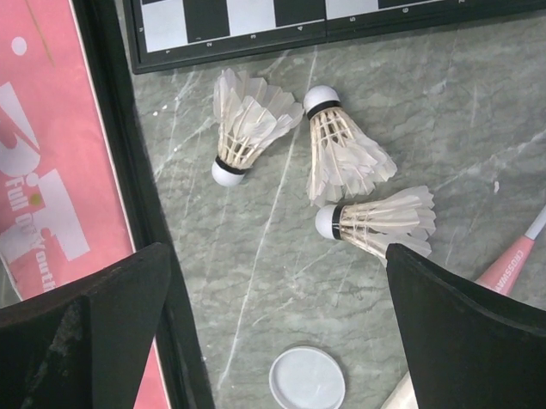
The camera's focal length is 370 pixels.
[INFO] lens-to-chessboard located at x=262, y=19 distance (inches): 10.7
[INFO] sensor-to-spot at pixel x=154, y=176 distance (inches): 13.3
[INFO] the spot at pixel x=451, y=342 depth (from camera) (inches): 3.4
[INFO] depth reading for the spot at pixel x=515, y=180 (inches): 10.3
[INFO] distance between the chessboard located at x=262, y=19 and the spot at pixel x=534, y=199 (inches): 9.3
